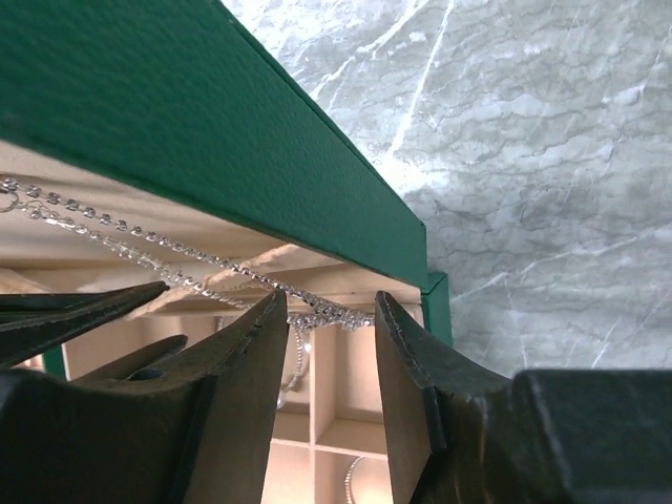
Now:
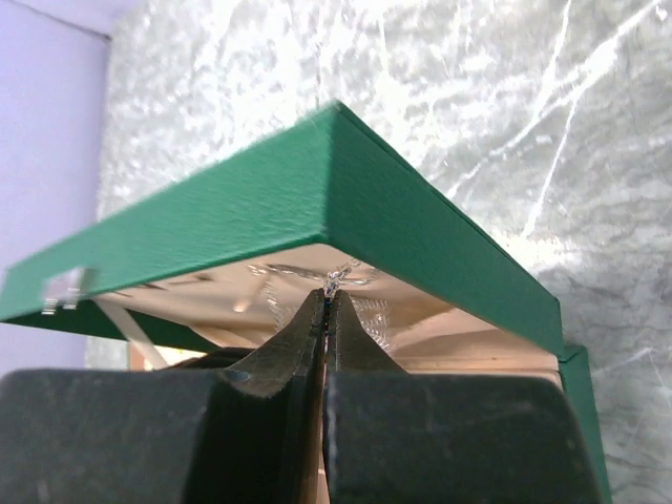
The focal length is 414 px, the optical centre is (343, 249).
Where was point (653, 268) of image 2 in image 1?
[516, 190]
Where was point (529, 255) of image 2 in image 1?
[396, 174]
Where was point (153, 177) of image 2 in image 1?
out of view
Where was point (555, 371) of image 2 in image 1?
[418, 304]
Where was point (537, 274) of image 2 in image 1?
[403, 196]
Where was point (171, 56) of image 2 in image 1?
out of view
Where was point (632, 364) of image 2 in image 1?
[488, 289]
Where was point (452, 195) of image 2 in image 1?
[313, 100]
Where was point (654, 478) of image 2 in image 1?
hidden
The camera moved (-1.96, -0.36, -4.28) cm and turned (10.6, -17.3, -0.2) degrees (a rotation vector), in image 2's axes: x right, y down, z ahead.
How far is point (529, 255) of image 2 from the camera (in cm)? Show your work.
In image 1: (396, 174)
Lens distortion: small
Corrected for the turn = (396, 174) rotated by (-10.6, 17.3, 0.2) degrees = (531, 249)
Parallax in y = 249 - 255 = -6 px, too small to triangulate
Depth ~ 25.9 cm
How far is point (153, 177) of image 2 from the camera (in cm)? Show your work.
In image 1: out of view, so can't triangulate
Depth ~ 57.5 cm
